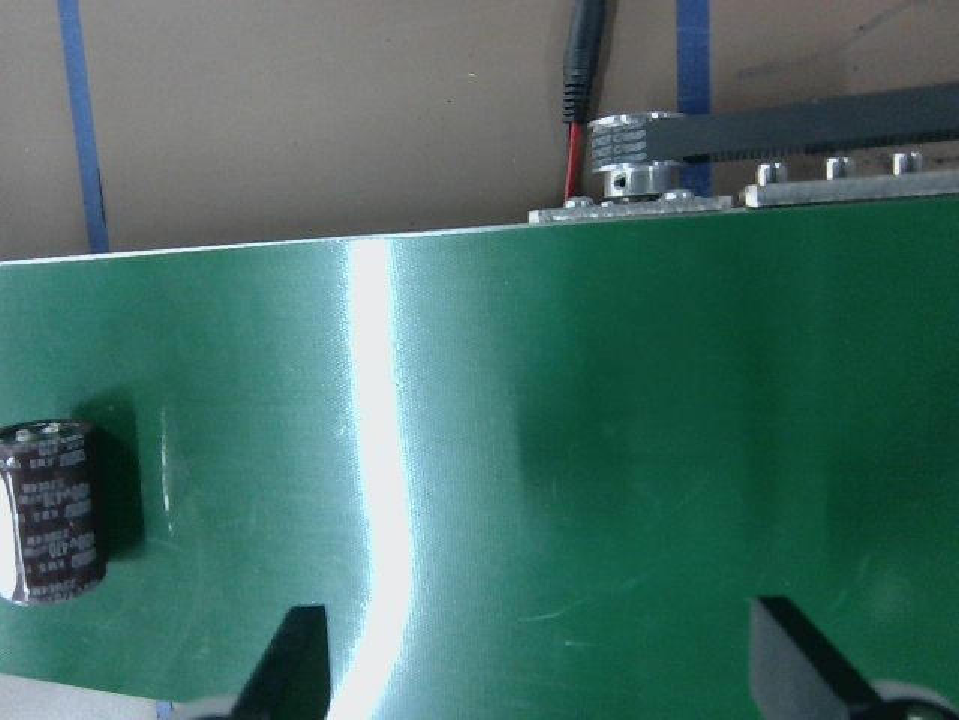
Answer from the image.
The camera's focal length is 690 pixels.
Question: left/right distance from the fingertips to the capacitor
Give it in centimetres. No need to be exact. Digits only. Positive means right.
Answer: -14

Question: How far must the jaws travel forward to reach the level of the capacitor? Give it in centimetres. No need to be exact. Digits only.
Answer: 5

